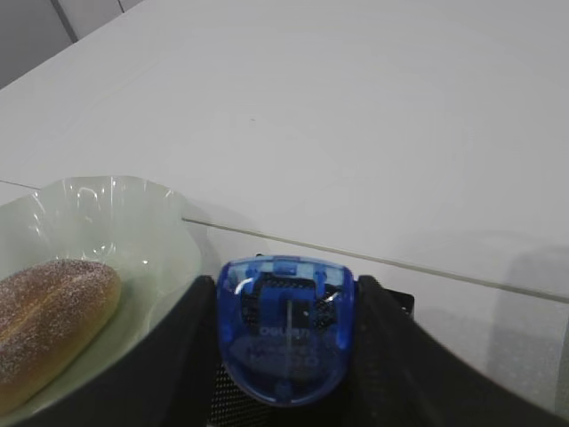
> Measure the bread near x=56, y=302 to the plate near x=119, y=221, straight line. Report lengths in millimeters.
The distance is about 102mm.
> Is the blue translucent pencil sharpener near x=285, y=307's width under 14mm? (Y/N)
N
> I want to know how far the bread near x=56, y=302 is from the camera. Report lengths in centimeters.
Maybe 26.5cm.
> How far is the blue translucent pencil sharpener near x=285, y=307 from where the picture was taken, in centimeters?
That's 10.7cm.
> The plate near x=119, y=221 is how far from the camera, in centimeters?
Roughly 35.8cm from the viewpoint.
